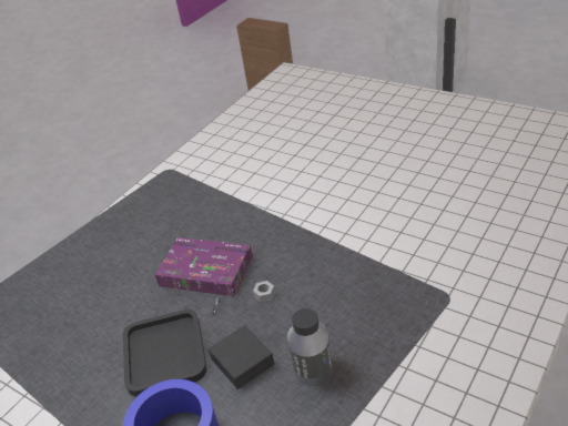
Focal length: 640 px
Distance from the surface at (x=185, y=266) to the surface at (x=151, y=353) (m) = 0.141 metres
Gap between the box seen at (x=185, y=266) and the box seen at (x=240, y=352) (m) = 0.075 metres
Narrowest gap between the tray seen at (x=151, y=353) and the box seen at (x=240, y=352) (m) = 0.007 metres
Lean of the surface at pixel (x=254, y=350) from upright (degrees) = 90 deg
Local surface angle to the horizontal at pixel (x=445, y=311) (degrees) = 1 deg
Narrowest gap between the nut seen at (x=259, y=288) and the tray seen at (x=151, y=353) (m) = 0.083 metres
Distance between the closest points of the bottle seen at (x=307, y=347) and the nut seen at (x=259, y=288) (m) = 0.110 metres
